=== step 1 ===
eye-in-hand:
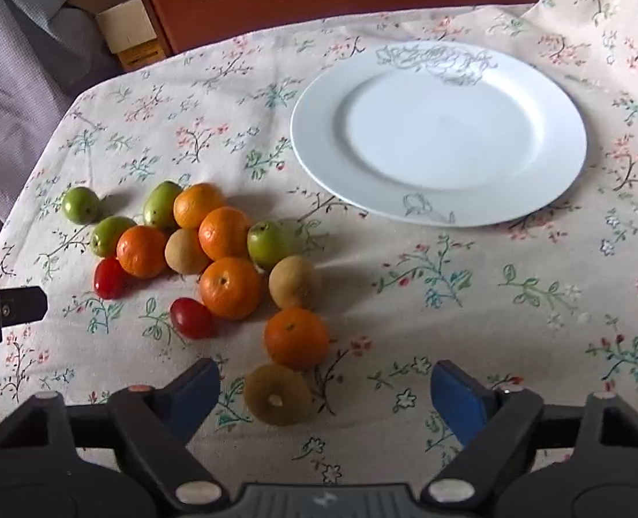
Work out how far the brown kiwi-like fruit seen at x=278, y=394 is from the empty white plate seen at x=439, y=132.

about 20.0 centimetres

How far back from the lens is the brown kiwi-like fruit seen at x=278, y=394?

about 17.1 centimetres

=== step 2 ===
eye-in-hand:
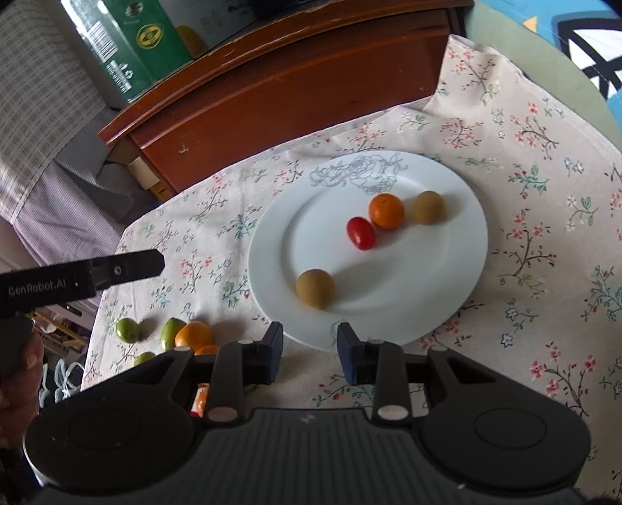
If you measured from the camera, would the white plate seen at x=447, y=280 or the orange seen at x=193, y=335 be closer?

the white plate

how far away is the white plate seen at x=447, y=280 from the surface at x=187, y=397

about 17.4 centimetres

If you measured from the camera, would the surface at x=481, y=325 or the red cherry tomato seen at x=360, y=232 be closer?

the surface at x=481, y=325

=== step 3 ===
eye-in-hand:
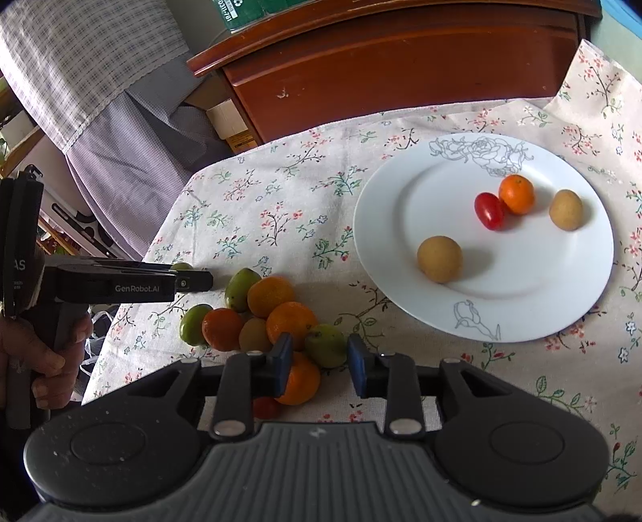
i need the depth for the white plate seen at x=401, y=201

about 22.7 centimetres

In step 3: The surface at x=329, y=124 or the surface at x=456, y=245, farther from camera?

the surface at x=329, y=124

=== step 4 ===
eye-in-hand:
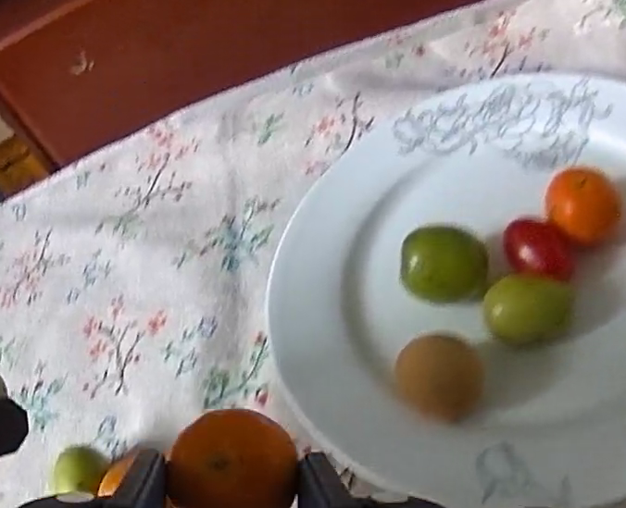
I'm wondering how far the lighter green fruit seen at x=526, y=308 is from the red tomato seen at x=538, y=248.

about 2.7 centimetres

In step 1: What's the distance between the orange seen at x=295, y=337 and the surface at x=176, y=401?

about 9.0 centimetres

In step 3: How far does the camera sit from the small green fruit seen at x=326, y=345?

about 16.2 centimetres

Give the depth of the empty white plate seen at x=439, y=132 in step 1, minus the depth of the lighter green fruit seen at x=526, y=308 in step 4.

5.5 centimetres

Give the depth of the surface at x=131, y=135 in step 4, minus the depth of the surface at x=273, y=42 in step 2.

18.2 centimetres

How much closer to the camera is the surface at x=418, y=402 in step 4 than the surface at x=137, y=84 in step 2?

3.4 centimetres

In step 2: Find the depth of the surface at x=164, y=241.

about 36.6 centimetres

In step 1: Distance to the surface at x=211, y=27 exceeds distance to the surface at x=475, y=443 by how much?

about 32.1 centimetres

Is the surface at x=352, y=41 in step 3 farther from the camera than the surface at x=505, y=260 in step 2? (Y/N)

Y

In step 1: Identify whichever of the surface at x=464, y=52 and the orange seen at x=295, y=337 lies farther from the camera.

the surface at x=464, y=52

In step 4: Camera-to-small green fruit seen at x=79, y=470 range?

about 24.2 centimetres

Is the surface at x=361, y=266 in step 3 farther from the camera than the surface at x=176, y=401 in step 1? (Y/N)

Y

